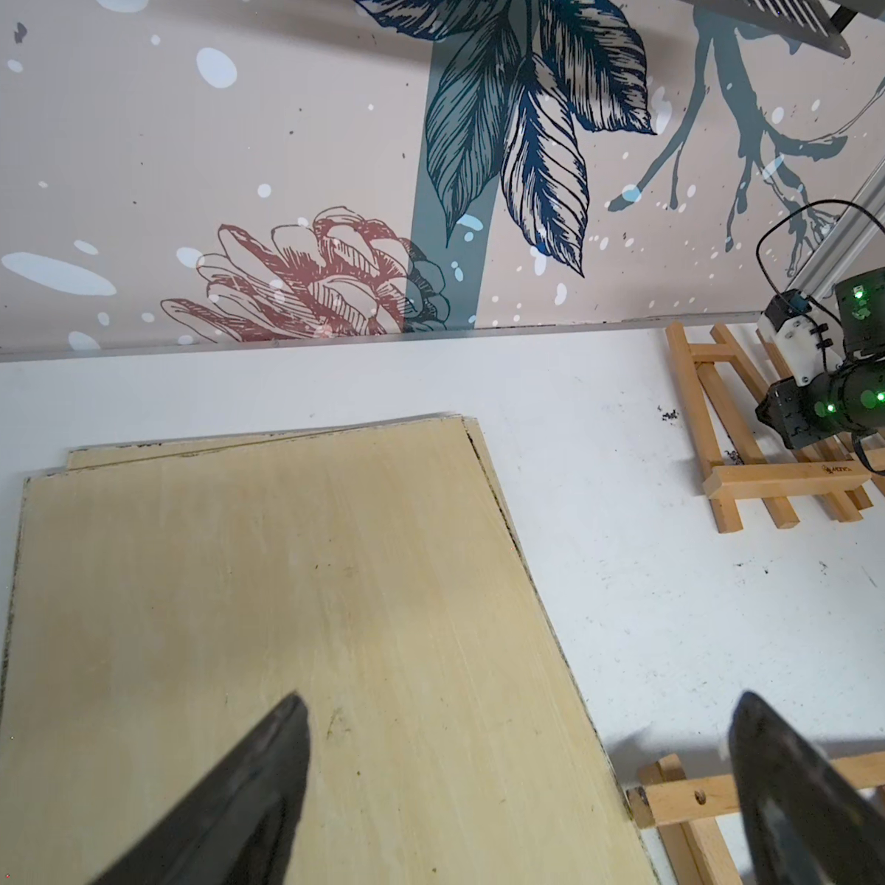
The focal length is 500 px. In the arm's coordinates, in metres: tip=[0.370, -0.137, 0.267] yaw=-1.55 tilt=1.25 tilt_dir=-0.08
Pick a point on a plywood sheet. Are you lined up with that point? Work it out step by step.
Plywood sheet: at (271, 598)
Spot straight below the gripper: (391, 856)
Error right in the picture ~ -0.095 m
Error up in the picture ~ 0.116 m
Picture right, in the arm's axes = (cos(yaw), sin(yaw)) = (cos(-1.55), sin(-1.55)) = (0.021, -1.000)
Picture up, in the arm's axes = (-sin(yaw), cos(yaw)) = (1.000, 0.021)
Move = error right * picture right + error up * picture up = -0.095 * (0.021, -1.000) + 0.116 * (1.000, 0.021) = (0.114, 0.097) m
Goal = tip + move = (0.370, -0.137) + (0.114, 0.097) = (0.484, -0.040) m
Length of the move = sqrt(0.114**2 + 0.097**2) = 0.150 m
Lined up (within 0.02 m)? 0.150 >= 0.02, so no
